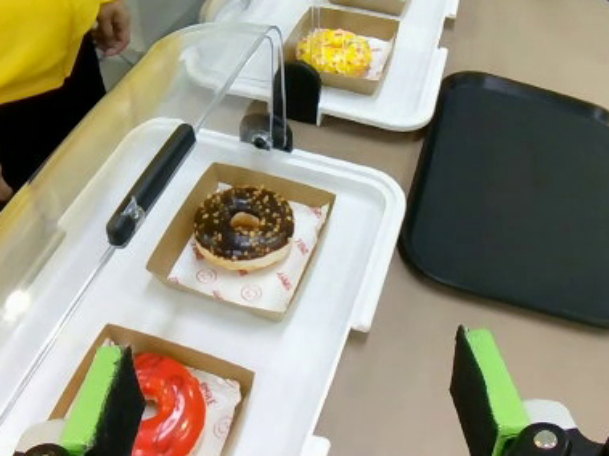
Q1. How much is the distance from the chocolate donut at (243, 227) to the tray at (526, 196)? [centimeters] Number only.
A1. 30.8

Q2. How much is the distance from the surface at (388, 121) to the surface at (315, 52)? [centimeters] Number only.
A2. 13.7

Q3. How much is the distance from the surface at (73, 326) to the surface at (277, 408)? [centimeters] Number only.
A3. 19.1

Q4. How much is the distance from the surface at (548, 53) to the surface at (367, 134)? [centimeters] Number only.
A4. 35.5

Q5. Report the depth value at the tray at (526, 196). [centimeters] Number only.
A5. 60.3

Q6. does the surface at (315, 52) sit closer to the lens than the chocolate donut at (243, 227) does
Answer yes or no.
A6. no

